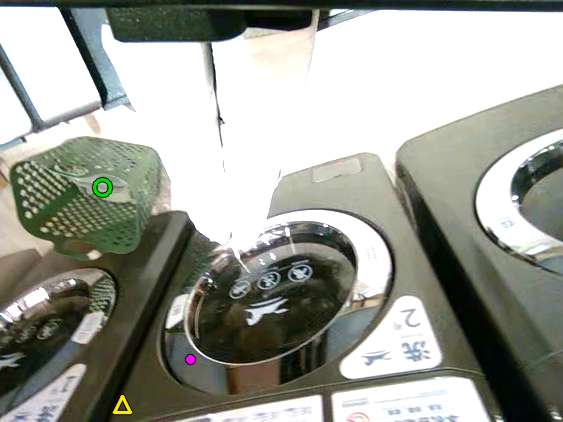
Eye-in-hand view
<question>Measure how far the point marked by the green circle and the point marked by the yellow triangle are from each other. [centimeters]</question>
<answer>85.4</answer>
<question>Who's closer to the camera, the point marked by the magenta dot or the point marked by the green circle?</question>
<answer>point marked by the magenta dot</answer>
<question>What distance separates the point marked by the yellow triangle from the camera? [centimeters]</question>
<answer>72.9</answer>
